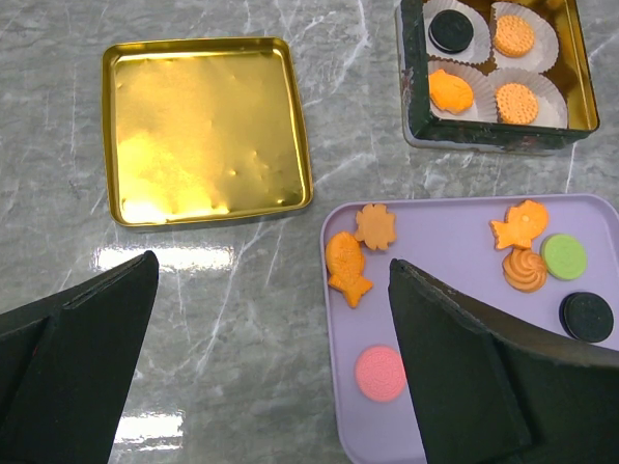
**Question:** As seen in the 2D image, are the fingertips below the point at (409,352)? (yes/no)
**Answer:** No.

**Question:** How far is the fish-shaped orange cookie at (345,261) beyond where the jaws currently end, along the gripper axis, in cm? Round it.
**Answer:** 11

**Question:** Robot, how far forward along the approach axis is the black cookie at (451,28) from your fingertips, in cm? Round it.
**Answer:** 34

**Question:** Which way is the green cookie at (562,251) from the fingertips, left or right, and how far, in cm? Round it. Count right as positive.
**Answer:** 27

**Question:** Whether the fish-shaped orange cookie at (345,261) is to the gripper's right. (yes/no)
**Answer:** Yes.

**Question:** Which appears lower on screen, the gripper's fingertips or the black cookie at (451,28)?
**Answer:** The gripper's fingertips.

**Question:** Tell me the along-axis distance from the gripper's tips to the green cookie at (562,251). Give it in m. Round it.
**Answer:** 0.14

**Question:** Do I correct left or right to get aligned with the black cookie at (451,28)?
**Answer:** right

